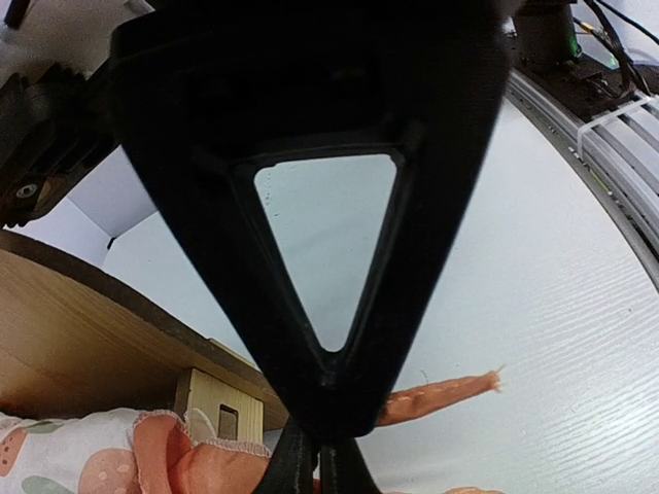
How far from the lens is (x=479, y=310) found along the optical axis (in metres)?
0.194

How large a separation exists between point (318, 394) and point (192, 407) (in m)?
0.092

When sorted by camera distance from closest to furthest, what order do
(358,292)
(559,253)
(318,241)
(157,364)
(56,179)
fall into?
(56,179), (157,364), (559,253), (358,292), (318,241)

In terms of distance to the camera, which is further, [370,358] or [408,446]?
[408,446]

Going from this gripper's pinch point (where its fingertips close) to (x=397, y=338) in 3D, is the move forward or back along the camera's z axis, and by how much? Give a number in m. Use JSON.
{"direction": "back", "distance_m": 0.033}

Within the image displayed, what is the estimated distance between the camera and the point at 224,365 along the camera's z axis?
0.146 meters

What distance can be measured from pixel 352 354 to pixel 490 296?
0.166 m

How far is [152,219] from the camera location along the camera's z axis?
0.585m

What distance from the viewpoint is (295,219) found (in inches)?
13.84

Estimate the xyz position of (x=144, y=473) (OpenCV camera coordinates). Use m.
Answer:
(-0.057, 0.076, 0.088)

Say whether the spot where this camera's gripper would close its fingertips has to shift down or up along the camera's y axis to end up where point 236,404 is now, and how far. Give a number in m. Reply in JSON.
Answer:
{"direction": "down", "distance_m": 0.026}

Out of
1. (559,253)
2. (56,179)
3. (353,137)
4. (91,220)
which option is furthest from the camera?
(91,220)

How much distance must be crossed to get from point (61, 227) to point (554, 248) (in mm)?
758

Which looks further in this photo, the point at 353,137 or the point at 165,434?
the point at 165,434

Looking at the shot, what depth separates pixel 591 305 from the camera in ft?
0.507

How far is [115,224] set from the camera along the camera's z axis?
0.660 meters

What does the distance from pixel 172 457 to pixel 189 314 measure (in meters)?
0.261

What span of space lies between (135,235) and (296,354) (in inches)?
24.72

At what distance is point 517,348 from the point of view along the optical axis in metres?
0.167

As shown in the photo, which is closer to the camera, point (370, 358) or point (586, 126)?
point (370, 358)

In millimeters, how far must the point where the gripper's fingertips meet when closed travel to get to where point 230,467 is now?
36

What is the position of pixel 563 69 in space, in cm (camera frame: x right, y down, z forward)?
(23.4, -16.4, 25.1)

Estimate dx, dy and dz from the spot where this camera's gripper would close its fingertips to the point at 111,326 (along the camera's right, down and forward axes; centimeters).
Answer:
(-8.3, -1.8, 2.8)

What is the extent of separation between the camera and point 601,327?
0.473 feet

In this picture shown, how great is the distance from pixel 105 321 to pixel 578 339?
228 mm

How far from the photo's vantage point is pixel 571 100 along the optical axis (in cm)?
23.0

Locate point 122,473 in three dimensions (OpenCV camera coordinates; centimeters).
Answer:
(-7.0, 8.2, 9.1)
